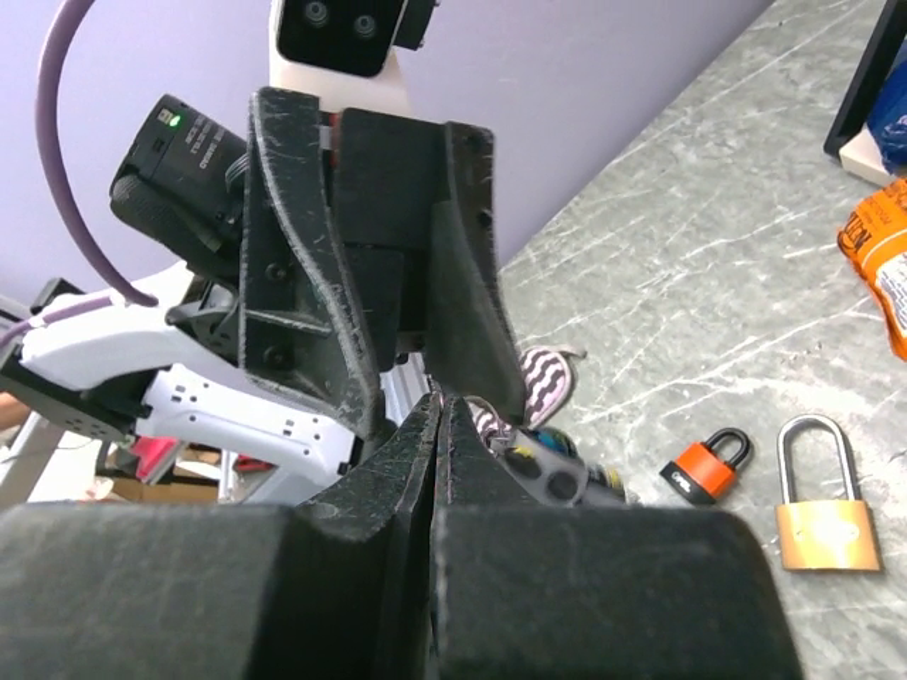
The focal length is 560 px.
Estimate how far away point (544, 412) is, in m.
0.610
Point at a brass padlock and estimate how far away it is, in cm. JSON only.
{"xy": [824, 534], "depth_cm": 37.4}
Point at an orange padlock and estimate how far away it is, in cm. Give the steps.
Pixel: (697, 473)
Edges: (680, 494), (742, 432)
Apparent size = √((742 − 680)² + (494 − 432)²) = 88 px
True size ≈ 7.3 cm
Depth = focal length × true size ÷ apparent size = 560 × 7.3 ÷ 88 = 46.5 cm
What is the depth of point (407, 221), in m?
0.215
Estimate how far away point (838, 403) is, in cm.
42.2
